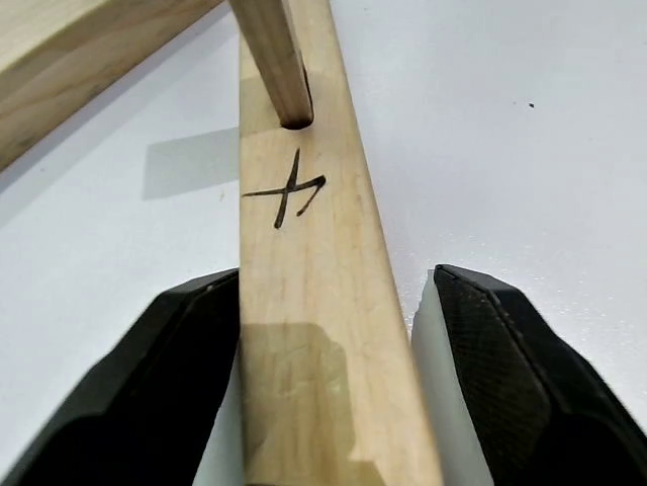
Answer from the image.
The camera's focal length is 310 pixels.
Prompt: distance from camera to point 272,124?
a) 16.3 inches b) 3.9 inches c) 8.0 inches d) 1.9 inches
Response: b

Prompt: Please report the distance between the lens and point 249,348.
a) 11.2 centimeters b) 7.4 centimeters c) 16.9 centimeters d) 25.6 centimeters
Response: b

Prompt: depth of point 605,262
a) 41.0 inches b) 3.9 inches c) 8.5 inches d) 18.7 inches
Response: b

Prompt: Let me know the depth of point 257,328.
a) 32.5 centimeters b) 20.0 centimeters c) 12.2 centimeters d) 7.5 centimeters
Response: d

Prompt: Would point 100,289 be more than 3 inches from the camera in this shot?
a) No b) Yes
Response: b

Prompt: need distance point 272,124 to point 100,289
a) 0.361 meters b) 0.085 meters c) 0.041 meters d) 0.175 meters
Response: b

